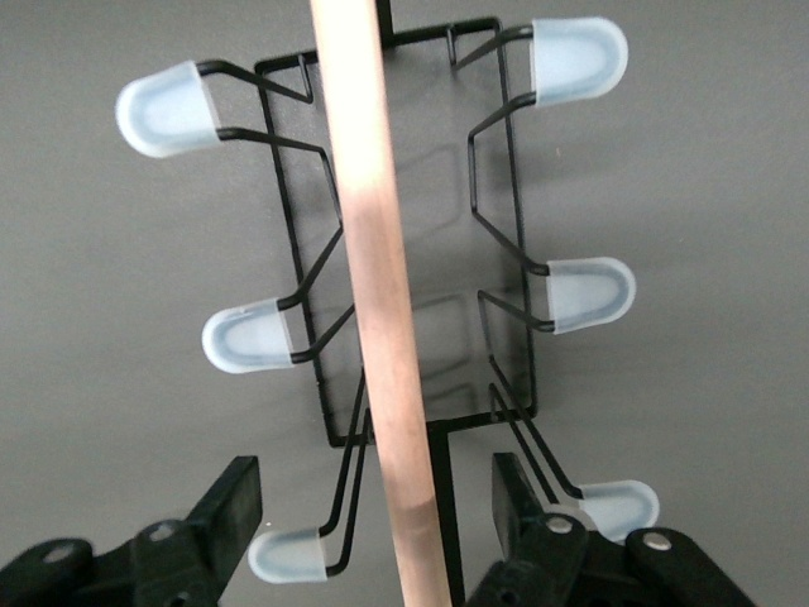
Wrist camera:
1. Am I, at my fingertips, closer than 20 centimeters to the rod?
Yes.
